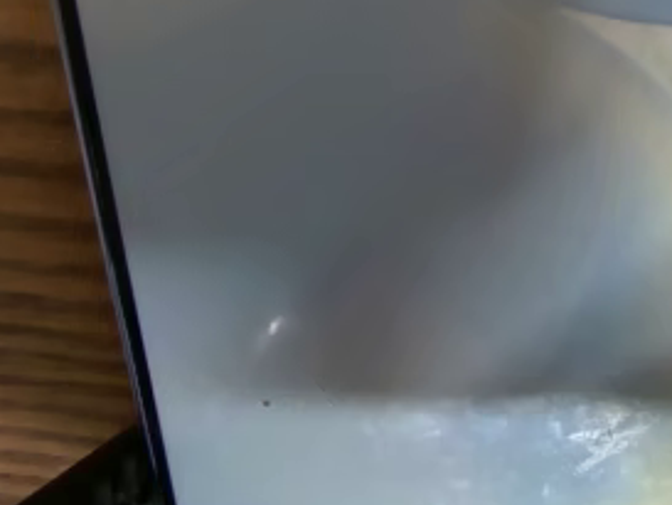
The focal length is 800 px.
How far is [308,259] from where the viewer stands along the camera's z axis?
0.07m

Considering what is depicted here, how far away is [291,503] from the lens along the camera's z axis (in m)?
0.09

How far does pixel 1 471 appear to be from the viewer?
0.11 m

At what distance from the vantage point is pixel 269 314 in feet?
0.26

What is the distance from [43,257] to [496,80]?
5.4 cm

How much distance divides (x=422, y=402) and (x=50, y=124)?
4.6 cm

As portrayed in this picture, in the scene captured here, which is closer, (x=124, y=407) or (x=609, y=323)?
(x=609, y=323)

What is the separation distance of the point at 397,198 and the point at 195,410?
3.2cm

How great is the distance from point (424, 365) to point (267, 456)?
2.1 centimetres

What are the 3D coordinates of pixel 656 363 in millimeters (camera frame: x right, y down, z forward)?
(31, 11, 75)

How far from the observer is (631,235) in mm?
68

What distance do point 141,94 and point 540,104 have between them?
33mm

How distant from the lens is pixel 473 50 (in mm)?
62

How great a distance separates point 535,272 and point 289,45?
1.16 inches

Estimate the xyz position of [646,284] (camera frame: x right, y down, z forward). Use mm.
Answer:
(28, 3, 71)

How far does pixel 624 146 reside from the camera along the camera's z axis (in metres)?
0.06

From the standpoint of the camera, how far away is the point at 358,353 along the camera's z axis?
0.260ft

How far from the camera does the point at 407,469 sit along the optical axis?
8.6 cm

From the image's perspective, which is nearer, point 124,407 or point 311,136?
point 311,136

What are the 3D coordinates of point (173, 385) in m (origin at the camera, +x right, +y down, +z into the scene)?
(-0.016, 0.013, 0.085)

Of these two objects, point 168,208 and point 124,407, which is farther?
point 124,407
